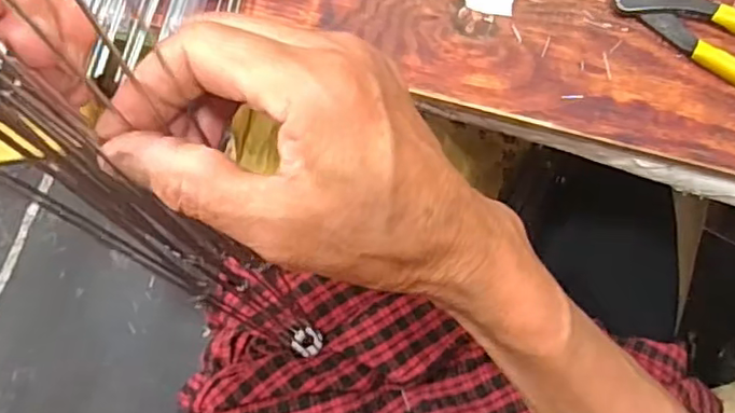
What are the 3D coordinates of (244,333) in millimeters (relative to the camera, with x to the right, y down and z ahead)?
(-94, 100, 540)

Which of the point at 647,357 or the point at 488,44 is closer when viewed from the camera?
the point at 488,44

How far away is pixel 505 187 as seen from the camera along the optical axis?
1.067 meters

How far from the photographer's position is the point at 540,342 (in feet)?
0.771

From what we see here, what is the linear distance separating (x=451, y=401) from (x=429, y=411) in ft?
0.069

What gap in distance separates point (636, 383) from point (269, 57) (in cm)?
19.1

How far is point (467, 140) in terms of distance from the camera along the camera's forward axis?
3.422ft

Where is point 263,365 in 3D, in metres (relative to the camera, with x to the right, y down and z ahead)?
(-0.075, 0.119, 0.515)

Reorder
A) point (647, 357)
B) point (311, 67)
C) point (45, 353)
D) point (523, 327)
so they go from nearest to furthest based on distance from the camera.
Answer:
point (311, 67) < point (523, 327) < point (647, 357) < point (45, 353)

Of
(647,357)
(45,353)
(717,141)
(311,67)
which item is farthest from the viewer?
(45,353)

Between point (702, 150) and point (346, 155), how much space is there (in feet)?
0.861

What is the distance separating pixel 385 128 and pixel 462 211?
0.044 metres

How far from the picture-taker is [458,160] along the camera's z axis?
3.220ft

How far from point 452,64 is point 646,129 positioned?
0.412 ft

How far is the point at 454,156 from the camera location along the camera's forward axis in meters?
0.968

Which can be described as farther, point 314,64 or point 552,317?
point 552,317

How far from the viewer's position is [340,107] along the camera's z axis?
20.0cm

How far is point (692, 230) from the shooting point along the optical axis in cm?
102.3

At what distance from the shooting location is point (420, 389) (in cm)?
52.9

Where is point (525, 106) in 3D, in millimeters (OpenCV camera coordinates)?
(96, -61, 381)

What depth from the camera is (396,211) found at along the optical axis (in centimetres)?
21.2

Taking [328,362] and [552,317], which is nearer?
[552,317]
